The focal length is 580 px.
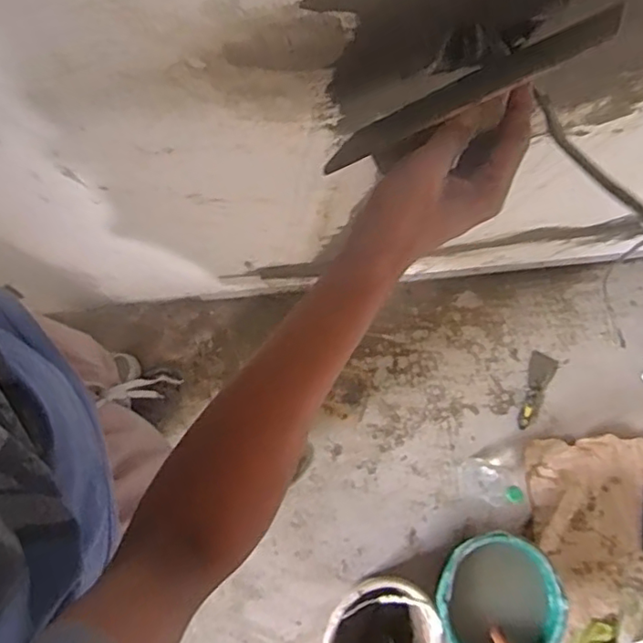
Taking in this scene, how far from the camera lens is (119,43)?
0.35m

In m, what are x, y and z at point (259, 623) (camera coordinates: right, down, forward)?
(-0.152, 0.687, 1.456)

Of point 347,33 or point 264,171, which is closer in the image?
point 347,33

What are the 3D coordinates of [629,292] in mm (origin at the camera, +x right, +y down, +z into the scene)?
(826, -96, 1609)

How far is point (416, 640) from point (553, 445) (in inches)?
22.49

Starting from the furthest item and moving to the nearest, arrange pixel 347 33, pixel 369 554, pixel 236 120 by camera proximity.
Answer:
pixel 369 554, pixel 236 120, pixel 347 33

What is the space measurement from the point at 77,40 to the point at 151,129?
5.59 inches

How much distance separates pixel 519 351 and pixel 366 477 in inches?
20.13

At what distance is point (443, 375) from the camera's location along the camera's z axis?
1557mm

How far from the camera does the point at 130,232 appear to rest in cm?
79.2

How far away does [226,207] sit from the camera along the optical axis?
0.74 meters

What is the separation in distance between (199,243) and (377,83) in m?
0.53

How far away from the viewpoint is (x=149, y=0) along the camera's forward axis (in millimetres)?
308

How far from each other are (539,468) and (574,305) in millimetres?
437

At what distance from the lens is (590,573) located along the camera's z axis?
5.096 ft

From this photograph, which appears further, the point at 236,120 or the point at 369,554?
the point at 369,554

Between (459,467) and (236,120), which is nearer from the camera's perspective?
(236,120)

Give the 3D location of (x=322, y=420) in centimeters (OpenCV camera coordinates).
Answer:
(-0.4, 23.6, 153.6)

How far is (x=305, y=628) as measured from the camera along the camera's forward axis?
1467mm

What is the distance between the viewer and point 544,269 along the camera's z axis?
63.39 inches

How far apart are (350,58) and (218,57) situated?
0.10m

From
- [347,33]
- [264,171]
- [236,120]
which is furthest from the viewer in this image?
[264,171]

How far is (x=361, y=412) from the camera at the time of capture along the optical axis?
59.64 inches
